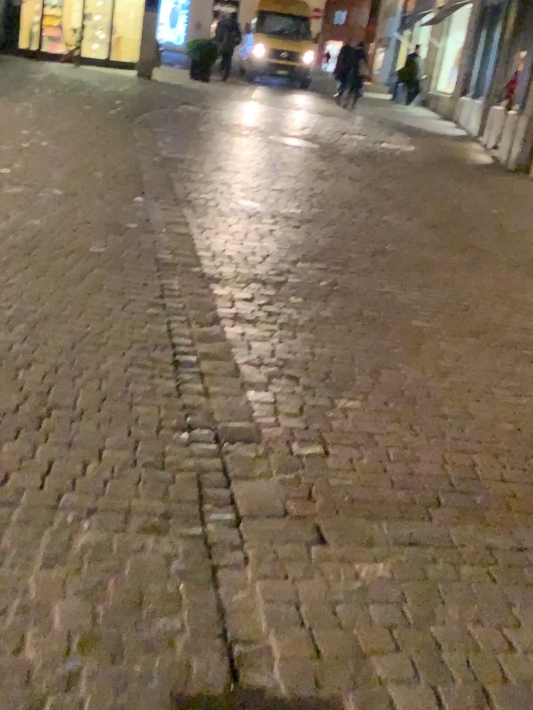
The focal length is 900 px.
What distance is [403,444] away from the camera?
3.34 metres

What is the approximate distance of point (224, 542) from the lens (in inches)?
99.5

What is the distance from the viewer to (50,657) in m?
1.95

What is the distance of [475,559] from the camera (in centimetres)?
263

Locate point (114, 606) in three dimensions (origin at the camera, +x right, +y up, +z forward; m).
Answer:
(-0.36, -0.60, 2.16)

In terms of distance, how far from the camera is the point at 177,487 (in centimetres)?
278

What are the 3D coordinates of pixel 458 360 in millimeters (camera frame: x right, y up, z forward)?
(935, -26, 4386)

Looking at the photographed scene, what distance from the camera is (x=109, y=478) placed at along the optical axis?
9.02 feet

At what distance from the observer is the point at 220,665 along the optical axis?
204cm

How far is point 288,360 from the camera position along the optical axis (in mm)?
4022

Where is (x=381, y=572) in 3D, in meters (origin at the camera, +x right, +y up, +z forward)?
(0.32, -0.60, 2.49)

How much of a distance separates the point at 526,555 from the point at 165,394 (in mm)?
1455

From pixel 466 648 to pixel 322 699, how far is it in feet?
1.43

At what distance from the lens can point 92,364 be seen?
11.8 feet
